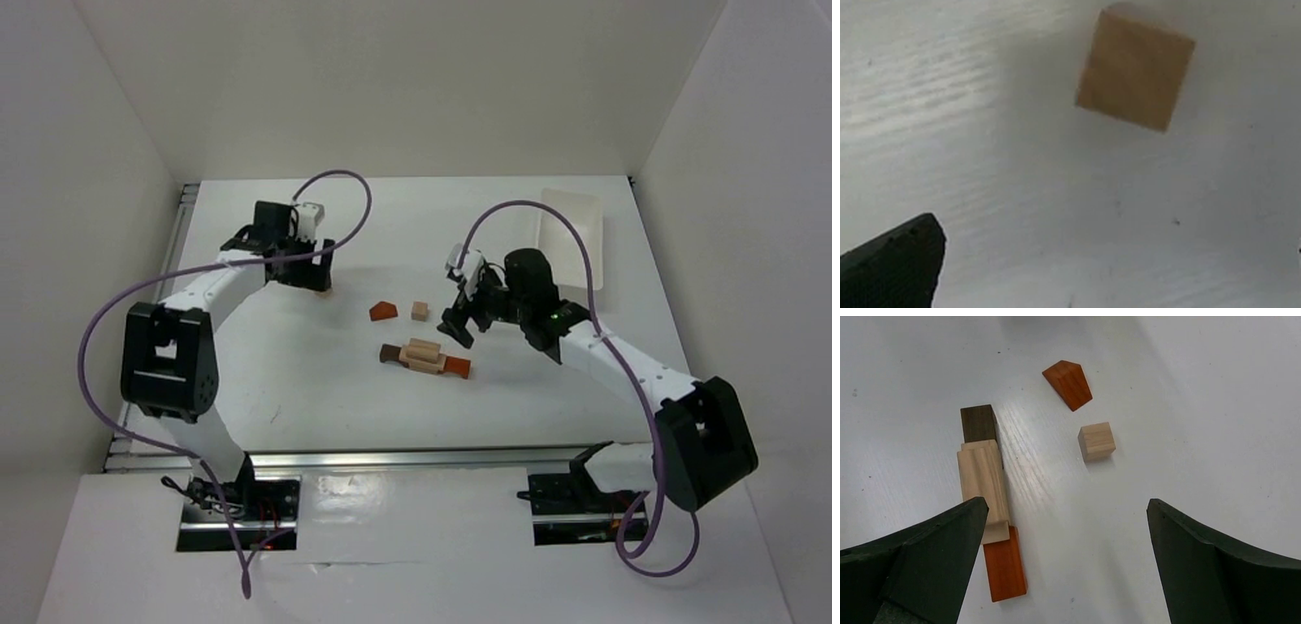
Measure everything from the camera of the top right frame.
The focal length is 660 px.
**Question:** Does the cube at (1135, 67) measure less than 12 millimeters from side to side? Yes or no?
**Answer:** No.

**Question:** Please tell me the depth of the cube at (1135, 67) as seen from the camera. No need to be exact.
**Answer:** 19 centimeters.

